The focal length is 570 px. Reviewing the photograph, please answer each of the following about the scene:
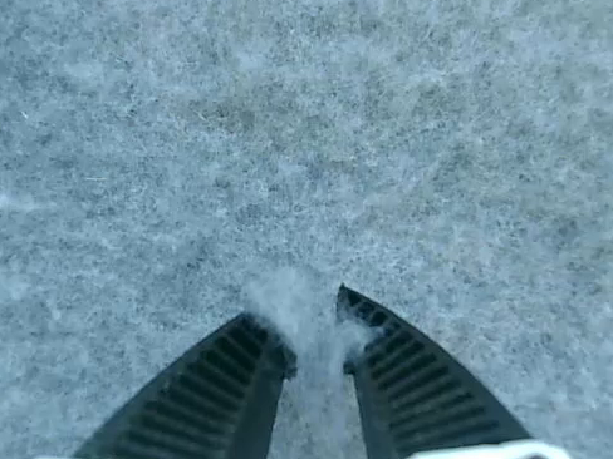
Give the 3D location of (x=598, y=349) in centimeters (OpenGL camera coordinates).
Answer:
(6.5, -2.7, -12.6)

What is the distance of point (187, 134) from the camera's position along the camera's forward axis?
140 mm

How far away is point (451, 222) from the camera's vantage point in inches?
5.18

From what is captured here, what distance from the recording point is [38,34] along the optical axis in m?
0.146

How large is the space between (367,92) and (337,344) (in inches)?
2.35

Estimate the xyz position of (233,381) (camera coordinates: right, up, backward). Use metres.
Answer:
(-0.013, -0.028, -0.104)

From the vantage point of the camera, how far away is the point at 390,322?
0.115 m

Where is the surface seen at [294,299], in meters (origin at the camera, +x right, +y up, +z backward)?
(-0.003, -0.017, -0.135)

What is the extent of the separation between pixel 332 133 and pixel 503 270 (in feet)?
0.167

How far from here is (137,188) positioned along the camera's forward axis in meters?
0.141

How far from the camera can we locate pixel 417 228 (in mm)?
132

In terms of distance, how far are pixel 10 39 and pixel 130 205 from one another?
5.4 cm

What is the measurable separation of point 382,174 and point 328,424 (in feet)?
0.196

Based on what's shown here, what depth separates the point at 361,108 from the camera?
0.444 feet

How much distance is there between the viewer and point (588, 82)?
13.0 centimetres

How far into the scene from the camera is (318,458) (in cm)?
13.2

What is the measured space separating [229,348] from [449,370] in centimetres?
4.2

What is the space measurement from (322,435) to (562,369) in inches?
2.22
